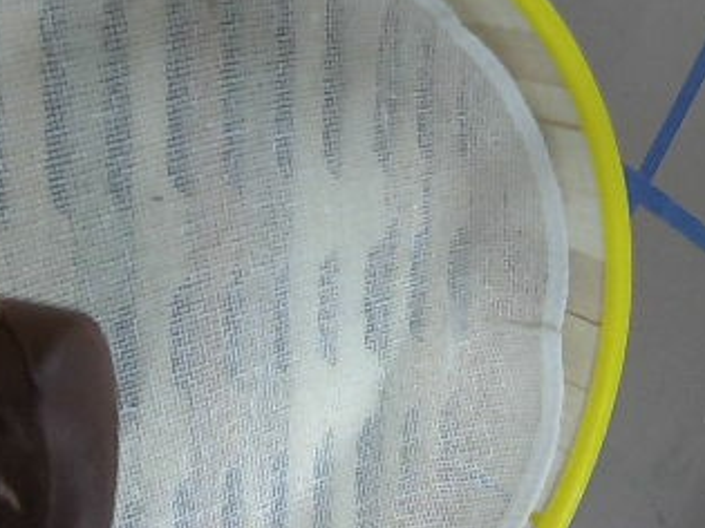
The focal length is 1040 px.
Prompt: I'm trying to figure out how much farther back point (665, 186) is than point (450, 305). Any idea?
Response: 17.9 centimetres

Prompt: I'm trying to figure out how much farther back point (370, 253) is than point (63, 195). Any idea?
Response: 5.2 centimetres

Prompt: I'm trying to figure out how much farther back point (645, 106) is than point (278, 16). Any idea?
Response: 21.5 centimetres

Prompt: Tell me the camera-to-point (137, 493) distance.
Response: 24.4 centimetres

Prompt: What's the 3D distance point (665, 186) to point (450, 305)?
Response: 21.3 centimetres

